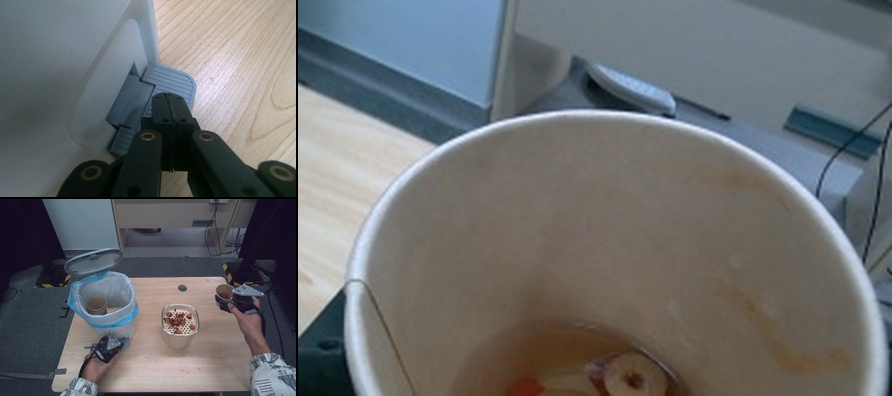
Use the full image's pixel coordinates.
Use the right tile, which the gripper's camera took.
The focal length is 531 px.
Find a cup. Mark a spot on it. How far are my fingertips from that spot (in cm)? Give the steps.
Where the fingertips would meet: at (577, 285), depth ≈ 11.2 cm
Cup: at (618, 328), depth ≈ 14.3 cm
Ahead = object depth - fingertip depth = 14.3 - 11.2 = 3.1 cm
Right of the fingertips ≈ 1.4 cm
Down from the fingertips ≈ 1.4 cm
Distance = √(ahead² + right² + down²) = √(3.1² + 1.4² + 1.4²) = 3.7 cm
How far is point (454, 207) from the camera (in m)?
0.096
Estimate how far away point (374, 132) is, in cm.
46.7
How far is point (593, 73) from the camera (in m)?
2.014
